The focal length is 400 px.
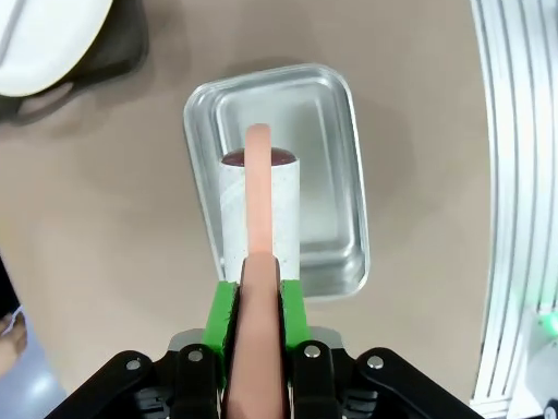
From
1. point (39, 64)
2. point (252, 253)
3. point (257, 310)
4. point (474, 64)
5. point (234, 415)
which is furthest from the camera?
point (39, 64)

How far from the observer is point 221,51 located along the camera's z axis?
0.323m

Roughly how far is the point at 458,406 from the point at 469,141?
0.922ft

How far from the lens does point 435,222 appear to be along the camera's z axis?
343 mm

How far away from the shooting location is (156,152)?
364mm

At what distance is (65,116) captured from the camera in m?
0.366

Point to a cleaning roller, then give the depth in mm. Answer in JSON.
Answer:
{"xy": [232, 204], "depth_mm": 194}

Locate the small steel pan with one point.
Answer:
[341, 118]

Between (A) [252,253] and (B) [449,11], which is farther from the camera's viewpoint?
(B) [449,11]

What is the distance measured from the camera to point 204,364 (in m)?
0.100

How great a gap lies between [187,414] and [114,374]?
0.081ft

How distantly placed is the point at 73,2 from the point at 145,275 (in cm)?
29.6

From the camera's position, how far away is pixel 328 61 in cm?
31.2

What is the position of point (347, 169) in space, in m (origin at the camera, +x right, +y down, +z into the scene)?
(0.059, -0.034, 0.336)

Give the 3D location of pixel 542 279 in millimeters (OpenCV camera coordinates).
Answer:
(392, 106, 492)

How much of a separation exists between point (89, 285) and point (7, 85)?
0.253m

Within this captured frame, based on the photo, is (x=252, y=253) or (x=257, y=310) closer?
(x=257, y=310)

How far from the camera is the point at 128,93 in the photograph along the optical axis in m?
0.348

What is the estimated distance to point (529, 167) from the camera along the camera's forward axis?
0.448 meters
